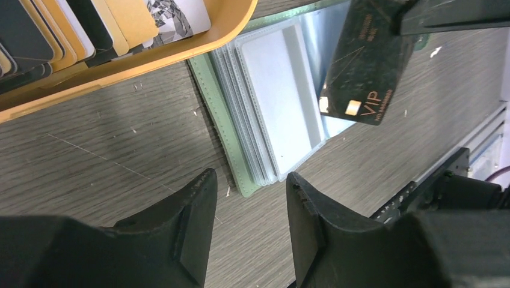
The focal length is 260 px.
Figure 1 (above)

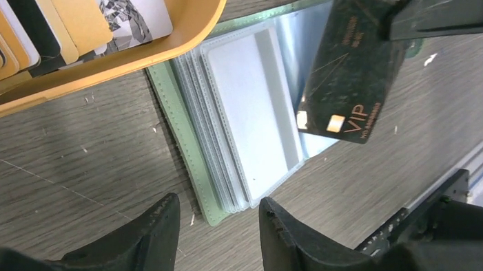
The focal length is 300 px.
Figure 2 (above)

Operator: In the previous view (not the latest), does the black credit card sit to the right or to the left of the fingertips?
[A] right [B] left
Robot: A
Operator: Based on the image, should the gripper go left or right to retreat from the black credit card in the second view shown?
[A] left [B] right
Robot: A
